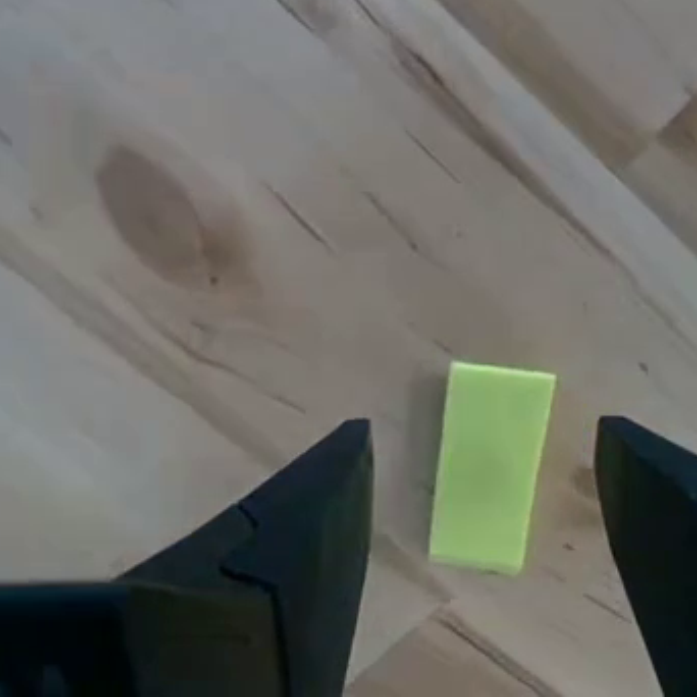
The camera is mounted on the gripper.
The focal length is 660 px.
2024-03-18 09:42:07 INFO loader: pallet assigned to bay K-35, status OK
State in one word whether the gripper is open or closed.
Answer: Open
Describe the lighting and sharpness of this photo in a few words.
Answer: Dim lighting, slightly soft focus
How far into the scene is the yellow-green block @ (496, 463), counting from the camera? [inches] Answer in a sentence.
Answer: It's 5.2 in away.
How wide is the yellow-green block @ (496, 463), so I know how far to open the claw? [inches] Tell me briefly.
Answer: Best guess: 0.8 in.
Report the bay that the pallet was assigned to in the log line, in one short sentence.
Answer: The pallet was assigned to bay K-35.
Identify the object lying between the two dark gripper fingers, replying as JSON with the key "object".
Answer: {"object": "yellow-green rectangular block"}
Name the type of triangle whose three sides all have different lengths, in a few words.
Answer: A scalene triangle
